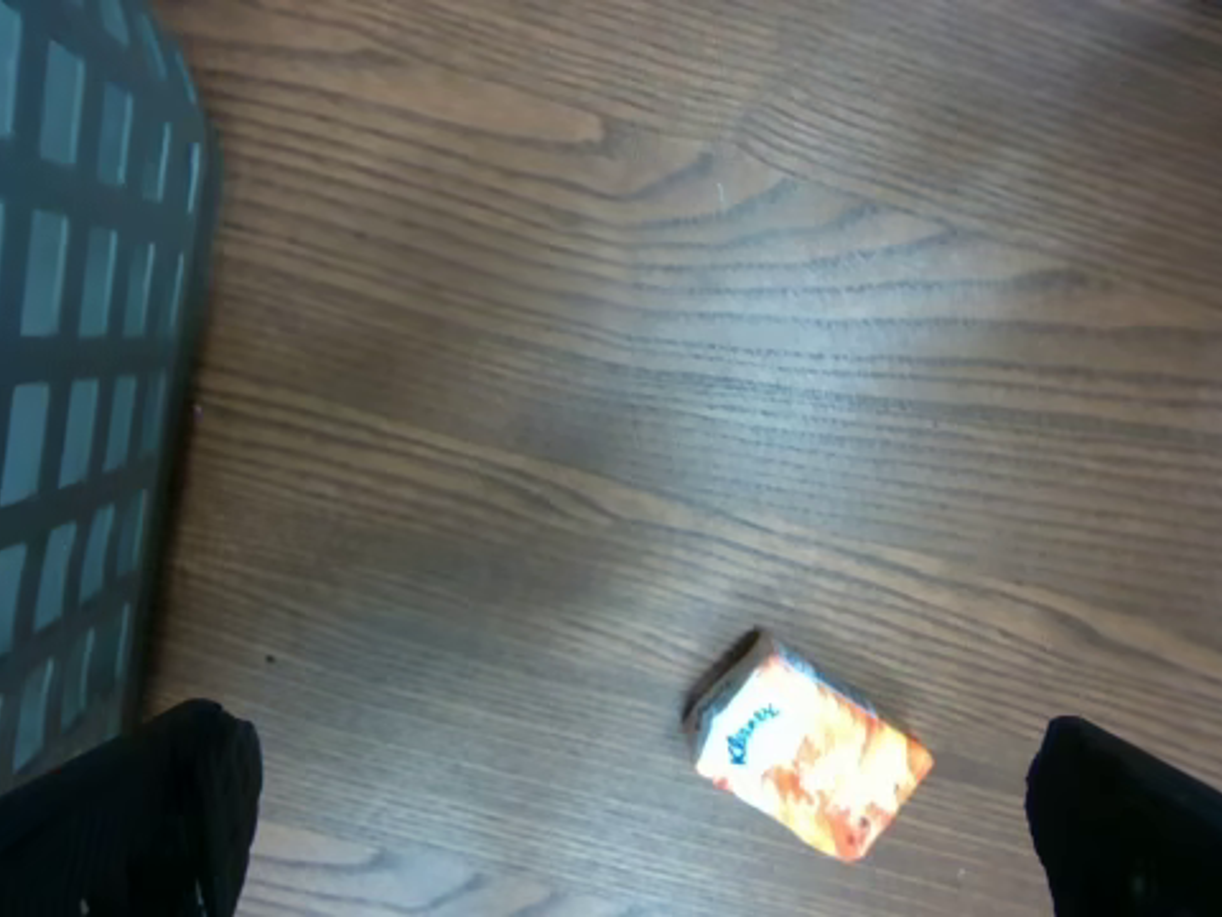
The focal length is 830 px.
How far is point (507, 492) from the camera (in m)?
0.30
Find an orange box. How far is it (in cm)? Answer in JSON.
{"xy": [798, 747], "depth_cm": 29.3}
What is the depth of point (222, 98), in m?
0.28
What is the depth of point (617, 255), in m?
0.30
